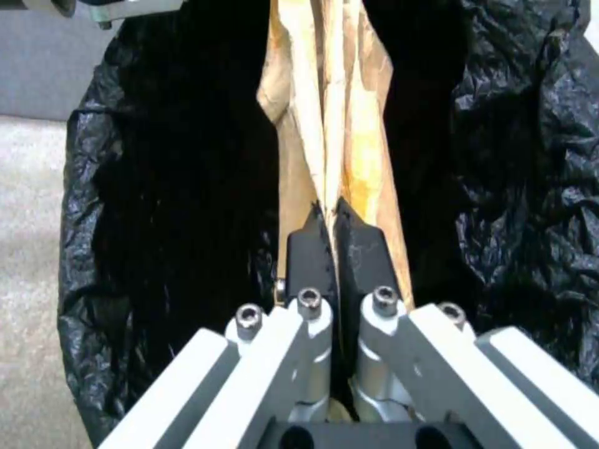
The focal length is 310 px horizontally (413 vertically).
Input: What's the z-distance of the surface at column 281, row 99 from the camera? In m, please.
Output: About 0.169 m
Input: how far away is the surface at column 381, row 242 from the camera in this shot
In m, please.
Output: About 0.105 m
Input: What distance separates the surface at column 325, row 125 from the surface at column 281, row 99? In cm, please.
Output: About 4.9 cm
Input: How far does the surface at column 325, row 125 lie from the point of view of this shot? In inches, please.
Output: About 5.1 in
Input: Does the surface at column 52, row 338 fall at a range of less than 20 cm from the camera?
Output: No
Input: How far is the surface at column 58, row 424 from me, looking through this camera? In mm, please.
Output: About 306 mm
